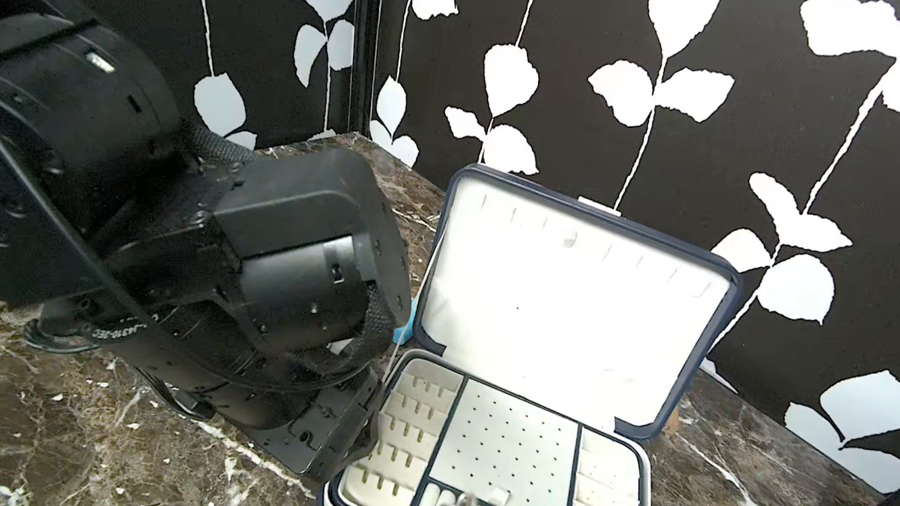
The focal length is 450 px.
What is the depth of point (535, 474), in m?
0.352
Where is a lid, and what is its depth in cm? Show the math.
Position in the image: (570, 305)
Endpoints: (434, 255), (702, 359)
Size in pixels = √((702 − 434)² + (359 − 255)²) = 287 px
Physical size ≈ 22.5 cm
Distance from the camera = focal length × physical size / size in pixels = 450 × 22.5 / 287 = 35.3 cm
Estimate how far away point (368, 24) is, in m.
0.804
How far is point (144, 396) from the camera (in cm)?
40.2
